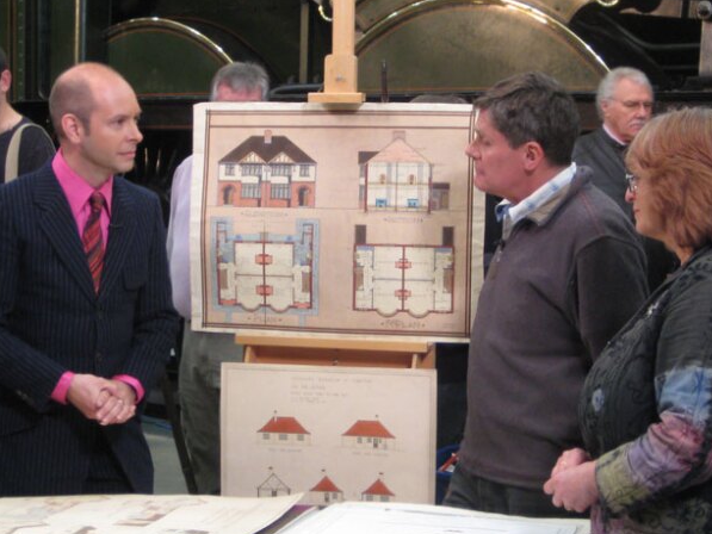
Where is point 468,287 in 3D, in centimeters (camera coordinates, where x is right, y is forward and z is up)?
(27, 303, -5)

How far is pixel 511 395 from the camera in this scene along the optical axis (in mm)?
2440

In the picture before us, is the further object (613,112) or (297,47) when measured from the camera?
(297,47)

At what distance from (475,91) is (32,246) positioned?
3046 millimetres

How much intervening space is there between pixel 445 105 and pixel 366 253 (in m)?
0.40

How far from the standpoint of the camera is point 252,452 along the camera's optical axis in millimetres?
3086

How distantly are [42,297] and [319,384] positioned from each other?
2.68ft

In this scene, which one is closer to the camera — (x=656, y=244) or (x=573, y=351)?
(x=573, y=351)

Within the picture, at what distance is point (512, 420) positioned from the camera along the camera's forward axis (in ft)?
7.96

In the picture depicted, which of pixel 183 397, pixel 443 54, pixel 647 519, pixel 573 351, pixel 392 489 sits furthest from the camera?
pixel 443 54

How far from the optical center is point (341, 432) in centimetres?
301

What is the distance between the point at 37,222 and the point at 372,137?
0.94m

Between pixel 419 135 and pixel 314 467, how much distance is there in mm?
829

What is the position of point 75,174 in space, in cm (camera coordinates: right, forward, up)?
(-55, 250, 18)

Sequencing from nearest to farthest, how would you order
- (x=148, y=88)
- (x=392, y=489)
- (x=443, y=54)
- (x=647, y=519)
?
1. (x=647, y=519)
2. (x=392, y=489)
3. (x=443, y=54)
4. (x=148, y=88)

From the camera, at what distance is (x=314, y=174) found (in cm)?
312

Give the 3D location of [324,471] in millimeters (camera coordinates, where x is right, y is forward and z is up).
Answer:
(-73, 3040, -485)

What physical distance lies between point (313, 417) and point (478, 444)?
0.63 metres

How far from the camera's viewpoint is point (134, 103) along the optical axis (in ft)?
8.39

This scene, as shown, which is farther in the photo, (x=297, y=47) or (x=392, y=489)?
(x=297, y=47)

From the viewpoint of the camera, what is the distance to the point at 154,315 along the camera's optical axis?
2.58m

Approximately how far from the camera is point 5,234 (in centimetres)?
241

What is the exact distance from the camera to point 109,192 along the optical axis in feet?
8.29
